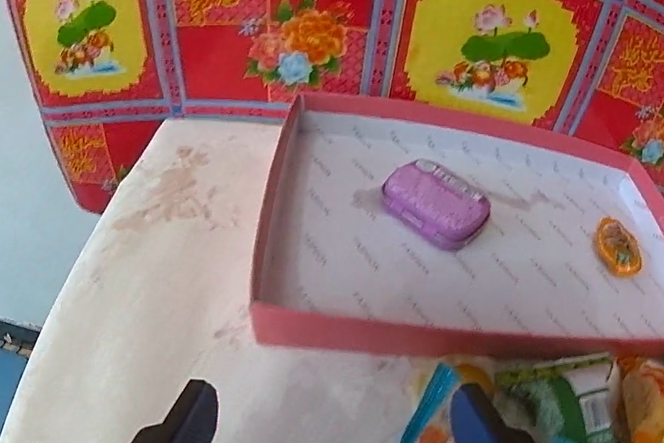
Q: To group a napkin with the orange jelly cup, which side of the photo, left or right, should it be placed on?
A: right
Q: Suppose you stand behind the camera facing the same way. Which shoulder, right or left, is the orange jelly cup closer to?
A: right
